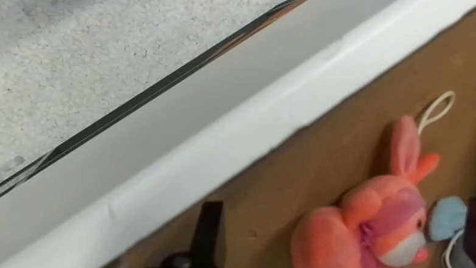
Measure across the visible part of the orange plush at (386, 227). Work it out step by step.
True span ≈ 3.9 cm
Edge pixels: (349, 191), (420, 261)
Apparent span = √((420 − 349)² + (261 − 191)²) = 100 px
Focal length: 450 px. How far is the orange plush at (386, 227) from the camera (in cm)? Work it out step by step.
Distance from the camera = focal length × true span ÷ apparent span = 450 × 3.9 ÷ 100 = 17.6 cm
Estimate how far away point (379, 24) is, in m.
0.106
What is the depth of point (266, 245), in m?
0.188
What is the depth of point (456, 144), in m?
0.208
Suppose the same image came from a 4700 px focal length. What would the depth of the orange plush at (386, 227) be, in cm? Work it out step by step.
Distance from the camera = focal length × true span ÷ apparent span = 4700 × 3.9 ÷ 100 = 183.3 cm
